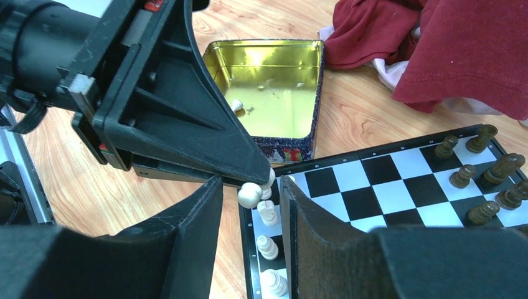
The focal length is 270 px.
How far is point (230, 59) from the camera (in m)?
0.422
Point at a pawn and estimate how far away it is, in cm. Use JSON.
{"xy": [461, 177], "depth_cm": 25.3}
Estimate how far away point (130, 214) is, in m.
0.329
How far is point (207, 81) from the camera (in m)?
0.150
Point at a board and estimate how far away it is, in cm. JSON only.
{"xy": [380, 185], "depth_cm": 27.6}
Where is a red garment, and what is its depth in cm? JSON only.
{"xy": [468, 61], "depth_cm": 18.7}
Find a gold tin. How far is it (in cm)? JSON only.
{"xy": [266, 71], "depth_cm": 41.6}
